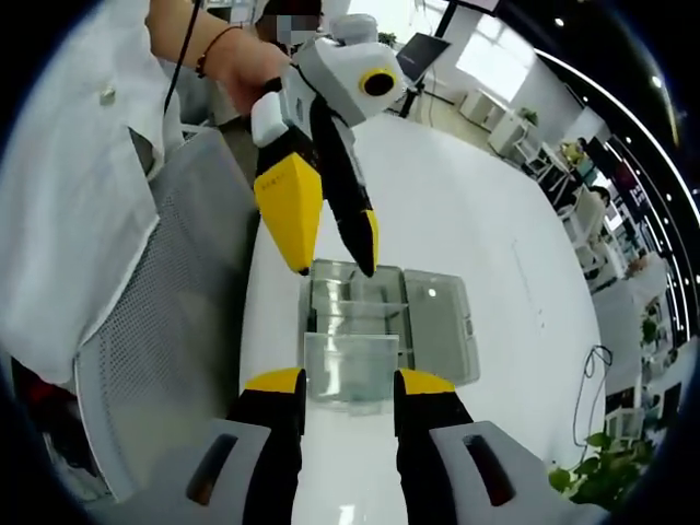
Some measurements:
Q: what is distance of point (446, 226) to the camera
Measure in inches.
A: ~17 in
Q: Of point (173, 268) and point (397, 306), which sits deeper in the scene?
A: Point (397, 306)
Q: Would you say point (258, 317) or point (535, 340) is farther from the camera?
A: Point (535, 340)
